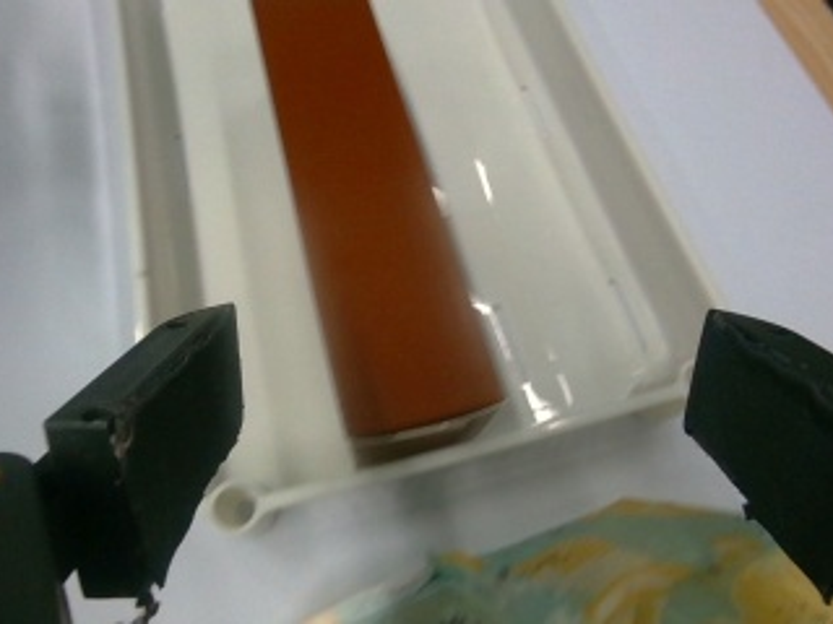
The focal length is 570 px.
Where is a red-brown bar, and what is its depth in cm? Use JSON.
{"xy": [415, 373], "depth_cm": 16.6}
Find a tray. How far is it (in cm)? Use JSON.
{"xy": [594, 295], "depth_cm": 24.8}
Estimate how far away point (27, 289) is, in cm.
22.6
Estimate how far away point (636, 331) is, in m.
0.242
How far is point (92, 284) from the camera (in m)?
0.230
